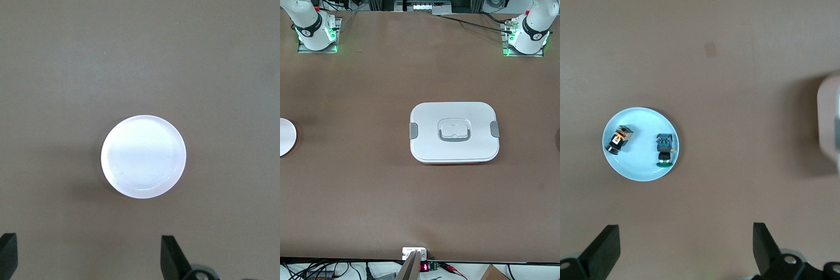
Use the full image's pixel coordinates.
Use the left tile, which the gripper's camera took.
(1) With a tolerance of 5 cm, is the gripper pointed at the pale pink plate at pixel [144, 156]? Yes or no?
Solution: no
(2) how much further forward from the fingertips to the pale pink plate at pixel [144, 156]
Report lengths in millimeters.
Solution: Still 381 mm.
